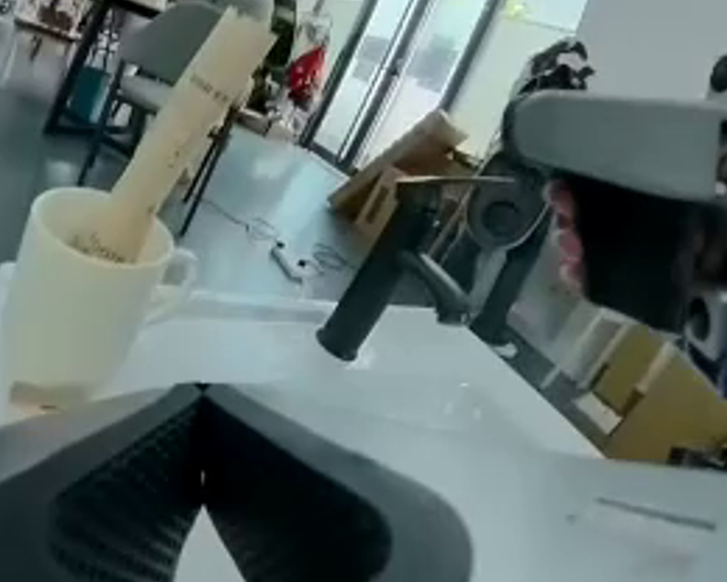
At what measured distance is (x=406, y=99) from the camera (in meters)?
3.92

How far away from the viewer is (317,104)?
14.878ft

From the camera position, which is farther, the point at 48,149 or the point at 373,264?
the point at 48,149

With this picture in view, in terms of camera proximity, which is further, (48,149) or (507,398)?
(48,149)

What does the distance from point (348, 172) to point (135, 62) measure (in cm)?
338.4

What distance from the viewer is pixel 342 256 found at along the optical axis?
7.362 feet

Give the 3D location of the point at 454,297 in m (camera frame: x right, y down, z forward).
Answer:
(0.067, 0.006, 0.337)

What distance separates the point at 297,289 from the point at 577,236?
149.3 centimetres

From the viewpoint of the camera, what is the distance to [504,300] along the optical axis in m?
2.09

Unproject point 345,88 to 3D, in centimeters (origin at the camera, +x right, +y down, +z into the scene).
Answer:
(-9.8, -222.3, 443.7)

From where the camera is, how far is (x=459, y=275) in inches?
87.12

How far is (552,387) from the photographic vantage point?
232.3 cm

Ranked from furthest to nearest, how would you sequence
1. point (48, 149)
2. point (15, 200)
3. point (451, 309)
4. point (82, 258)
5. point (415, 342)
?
1. point (48, 149)
2. point (15, 200)
3. point (415, 342)
4. point (451, 309)
5. point (82, 258)

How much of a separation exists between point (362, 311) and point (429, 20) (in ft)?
14.03

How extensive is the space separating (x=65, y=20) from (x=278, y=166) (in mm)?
1962

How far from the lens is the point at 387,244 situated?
1.262 feet

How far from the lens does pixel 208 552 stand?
0.21 meters

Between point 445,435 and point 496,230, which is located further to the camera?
point 496,230

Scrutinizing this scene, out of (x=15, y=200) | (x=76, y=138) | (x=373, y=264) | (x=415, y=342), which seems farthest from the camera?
(x=76, y=138)

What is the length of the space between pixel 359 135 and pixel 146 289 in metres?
4.34

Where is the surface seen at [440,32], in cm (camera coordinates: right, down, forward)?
(87.6, -234.8, 367.5)

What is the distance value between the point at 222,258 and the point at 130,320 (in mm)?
1367

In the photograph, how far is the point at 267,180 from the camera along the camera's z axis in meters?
2.74
